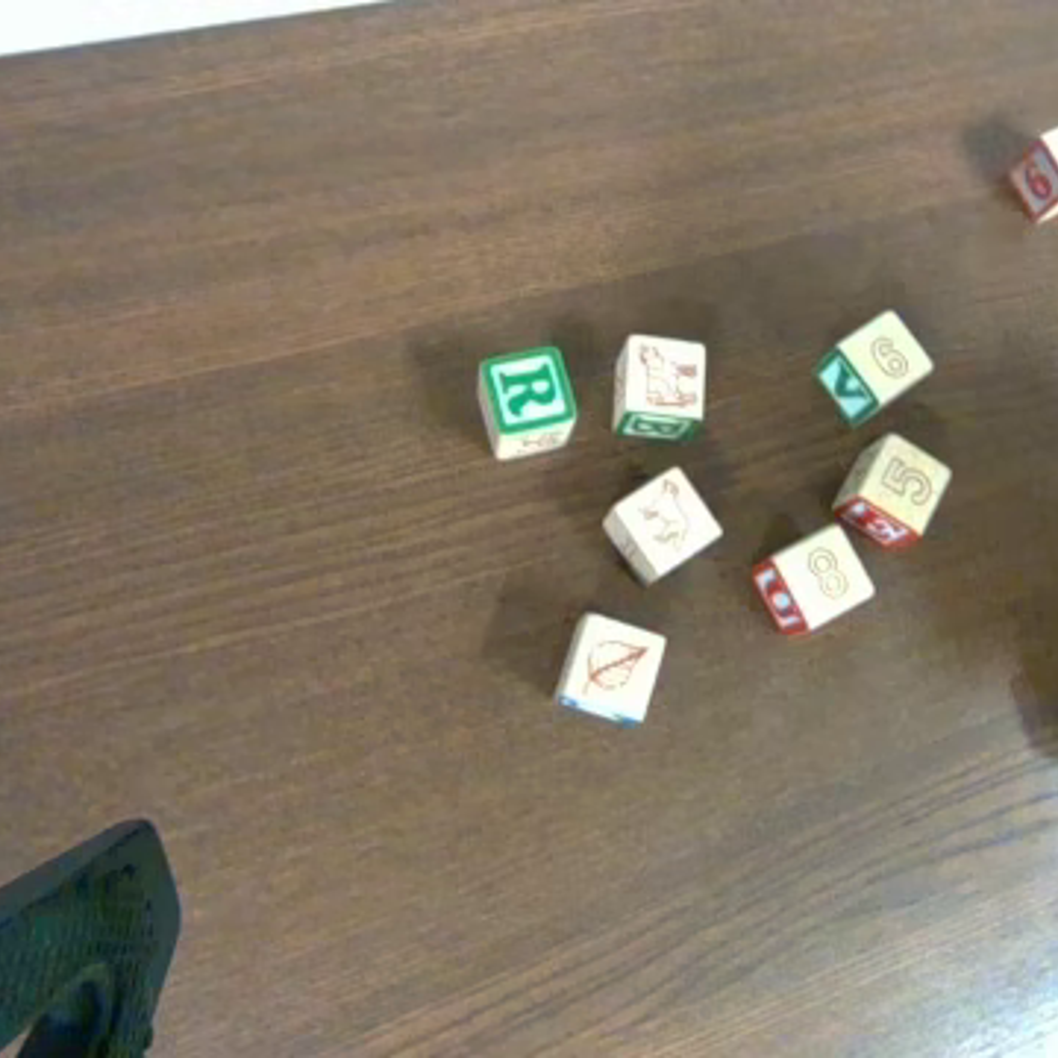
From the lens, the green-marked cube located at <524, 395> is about 0.35m away.
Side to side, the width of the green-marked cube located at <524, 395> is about 0.03m.
